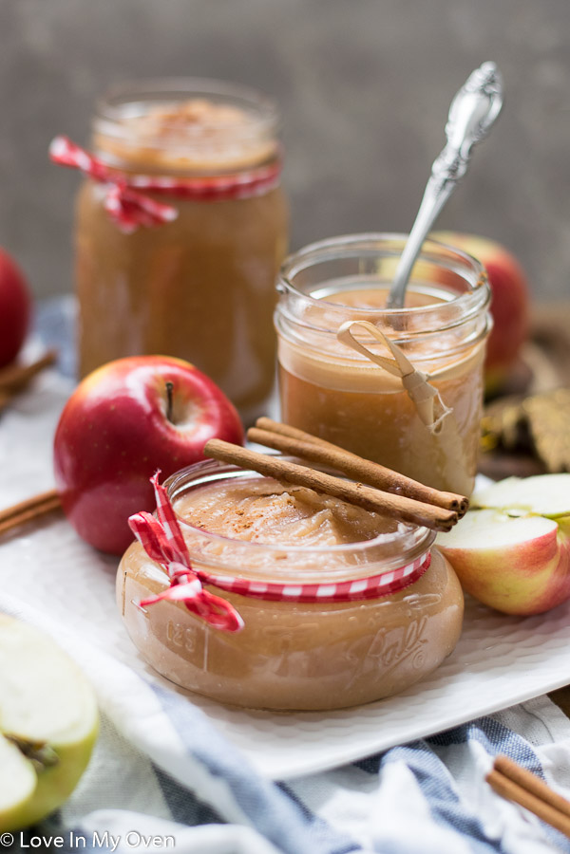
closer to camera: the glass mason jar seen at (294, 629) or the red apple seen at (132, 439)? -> the glass mason jar
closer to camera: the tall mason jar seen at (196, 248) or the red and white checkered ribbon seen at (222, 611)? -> the red and white checkered ribbon
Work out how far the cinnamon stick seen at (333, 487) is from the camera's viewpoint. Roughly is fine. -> 50 cm
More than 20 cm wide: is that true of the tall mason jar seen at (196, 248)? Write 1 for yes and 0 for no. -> 0
